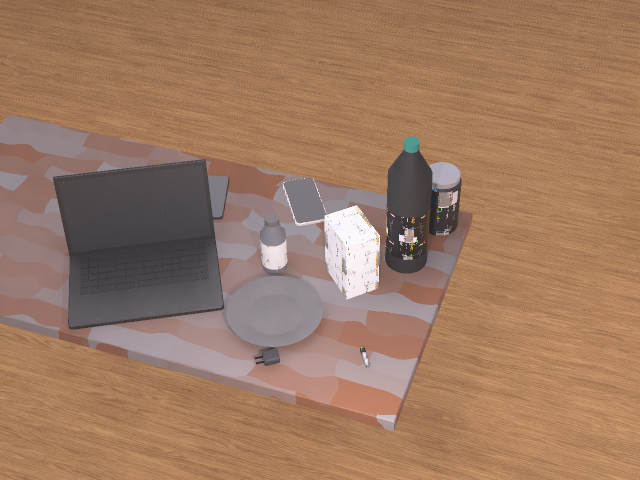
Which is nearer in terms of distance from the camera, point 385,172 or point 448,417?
point 448,417

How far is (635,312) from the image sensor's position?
10.613 feet

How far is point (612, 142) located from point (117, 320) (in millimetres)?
2400

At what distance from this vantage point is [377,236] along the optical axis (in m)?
2.024

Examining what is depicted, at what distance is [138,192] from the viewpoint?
2142 millimetres

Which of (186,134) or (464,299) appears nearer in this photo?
(464,299)

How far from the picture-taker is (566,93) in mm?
4101

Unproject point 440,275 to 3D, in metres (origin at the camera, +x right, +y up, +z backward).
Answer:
(0.250, -0.074, -2.150)

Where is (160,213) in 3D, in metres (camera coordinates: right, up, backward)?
(-0.335, 0.056, -2.176)

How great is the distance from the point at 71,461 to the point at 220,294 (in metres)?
1.035

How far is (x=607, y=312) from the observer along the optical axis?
10.621 feet

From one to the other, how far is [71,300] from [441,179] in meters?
0.796

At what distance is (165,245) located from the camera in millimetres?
2216

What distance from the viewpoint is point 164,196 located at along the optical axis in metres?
2.157

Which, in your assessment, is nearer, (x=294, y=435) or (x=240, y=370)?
(x=240, y=370)

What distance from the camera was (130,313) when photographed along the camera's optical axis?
6.798 feet

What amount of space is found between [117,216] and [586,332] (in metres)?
1.636
